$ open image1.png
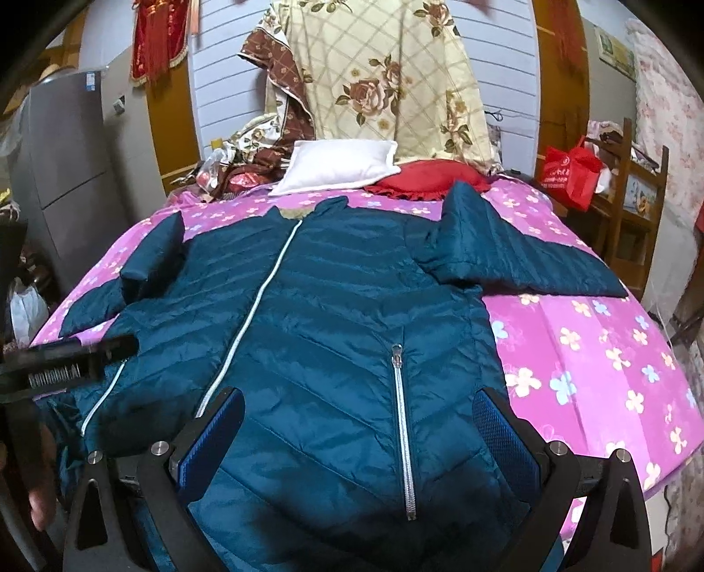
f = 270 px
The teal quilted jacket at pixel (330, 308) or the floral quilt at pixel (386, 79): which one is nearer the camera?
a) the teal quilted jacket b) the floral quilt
a

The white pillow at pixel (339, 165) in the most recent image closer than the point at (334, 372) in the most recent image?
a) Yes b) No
b

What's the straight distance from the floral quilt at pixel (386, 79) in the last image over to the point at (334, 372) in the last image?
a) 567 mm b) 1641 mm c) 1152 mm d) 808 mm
c

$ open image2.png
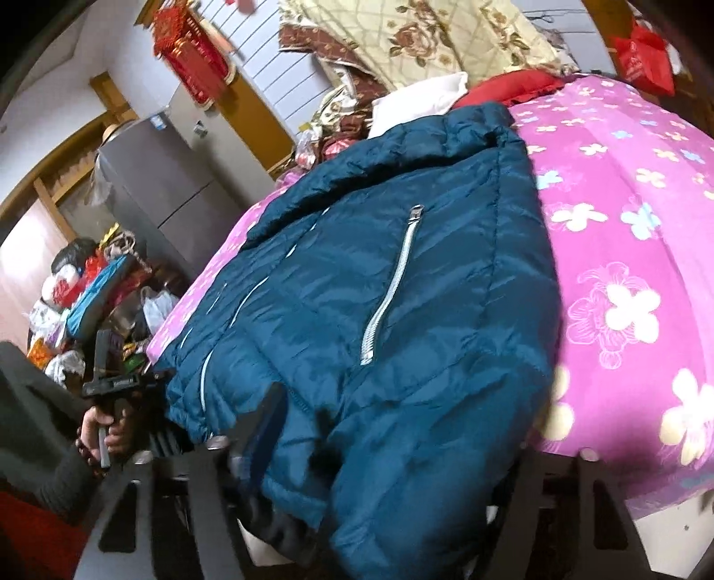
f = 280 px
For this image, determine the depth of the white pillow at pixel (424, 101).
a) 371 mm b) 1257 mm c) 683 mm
c

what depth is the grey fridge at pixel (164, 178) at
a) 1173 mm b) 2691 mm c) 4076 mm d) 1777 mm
a

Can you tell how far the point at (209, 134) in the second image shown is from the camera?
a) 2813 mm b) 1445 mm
b

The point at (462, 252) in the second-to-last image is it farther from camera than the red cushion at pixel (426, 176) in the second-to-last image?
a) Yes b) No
b

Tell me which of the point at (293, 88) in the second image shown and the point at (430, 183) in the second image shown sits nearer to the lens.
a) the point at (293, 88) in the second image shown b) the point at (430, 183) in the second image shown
b

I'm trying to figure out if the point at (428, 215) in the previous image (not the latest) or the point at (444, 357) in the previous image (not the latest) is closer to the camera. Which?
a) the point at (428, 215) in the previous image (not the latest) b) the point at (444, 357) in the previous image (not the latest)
b

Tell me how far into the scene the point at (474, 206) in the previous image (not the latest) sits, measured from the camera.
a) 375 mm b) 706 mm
a

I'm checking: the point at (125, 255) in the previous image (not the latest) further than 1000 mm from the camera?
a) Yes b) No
b

